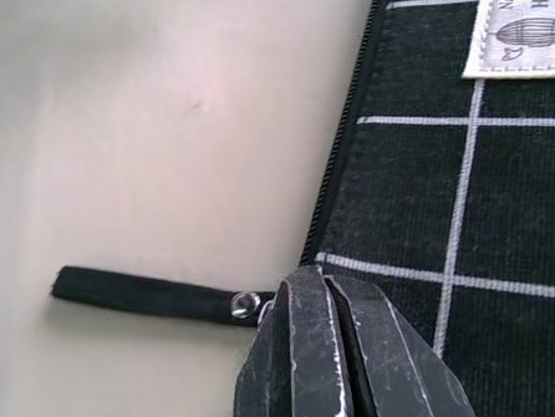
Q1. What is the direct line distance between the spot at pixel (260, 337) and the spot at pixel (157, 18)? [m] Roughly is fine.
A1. Approximately 0.17m

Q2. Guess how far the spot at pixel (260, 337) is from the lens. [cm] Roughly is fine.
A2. Approximately 7cm

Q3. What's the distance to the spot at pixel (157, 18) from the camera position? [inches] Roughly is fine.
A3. Approximately 8in

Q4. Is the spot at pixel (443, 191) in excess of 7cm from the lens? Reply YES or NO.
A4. YES

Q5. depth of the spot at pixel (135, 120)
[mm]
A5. Approximately 182mm

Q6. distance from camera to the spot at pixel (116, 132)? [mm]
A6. Approximately 181mm

